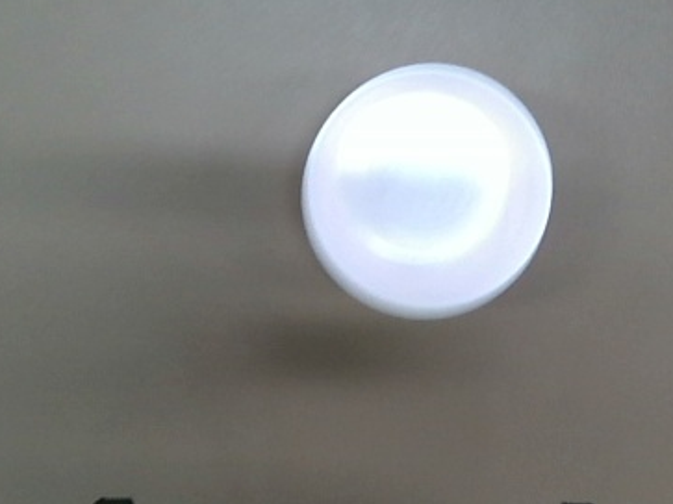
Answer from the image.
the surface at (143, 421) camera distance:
16.2 inches.
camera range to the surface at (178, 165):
15.0 inches.
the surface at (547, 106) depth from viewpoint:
14.5 inches.
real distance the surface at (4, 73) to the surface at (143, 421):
7.8 inches.
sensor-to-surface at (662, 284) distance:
15.3 inches.
